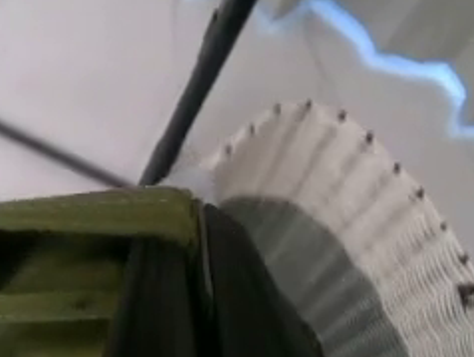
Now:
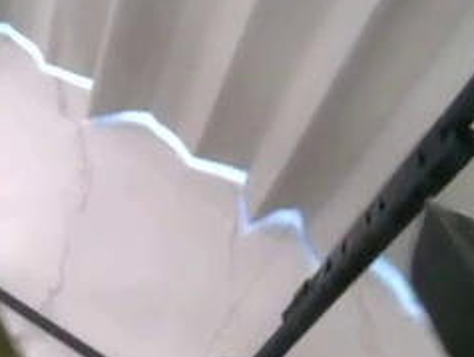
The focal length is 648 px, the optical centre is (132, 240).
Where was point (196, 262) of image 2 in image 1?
[136, 35]
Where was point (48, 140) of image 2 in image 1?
out of view
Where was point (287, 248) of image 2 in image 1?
hidden
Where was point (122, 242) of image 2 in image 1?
[53, 23]
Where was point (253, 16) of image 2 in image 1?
out of view
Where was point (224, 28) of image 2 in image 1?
out of view
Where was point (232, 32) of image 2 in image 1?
out of view
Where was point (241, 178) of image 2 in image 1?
out of view
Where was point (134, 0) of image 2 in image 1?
out of view
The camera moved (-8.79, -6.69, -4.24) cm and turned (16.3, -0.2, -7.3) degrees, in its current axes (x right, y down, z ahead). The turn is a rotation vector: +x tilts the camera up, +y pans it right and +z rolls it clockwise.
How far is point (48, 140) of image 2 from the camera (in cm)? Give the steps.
Match in image 1: out of view, so can't triangulate
Estimated depth ≈ 138.3 cm
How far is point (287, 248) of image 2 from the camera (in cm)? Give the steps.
Match in image 1: hidden, so can't triangulate
Estimated depth ≈ 137.1 cm
